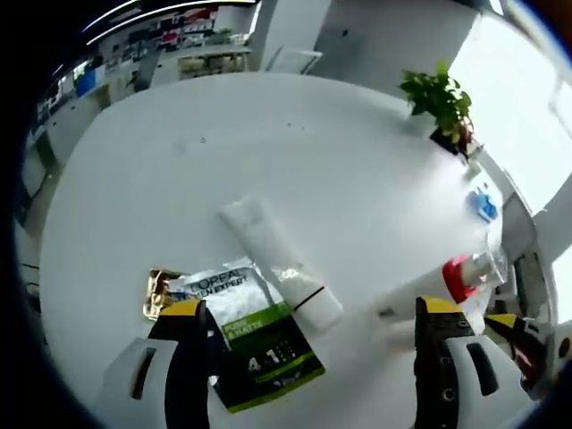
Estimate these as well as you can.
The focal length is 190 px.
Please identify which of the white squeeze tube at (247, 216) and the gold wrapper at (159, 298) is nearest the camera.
the gold wrapper

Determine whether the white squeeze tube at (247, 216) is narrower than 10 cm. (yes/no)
yes

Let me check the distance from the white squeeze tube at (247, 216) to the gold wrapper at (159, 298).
155 mm

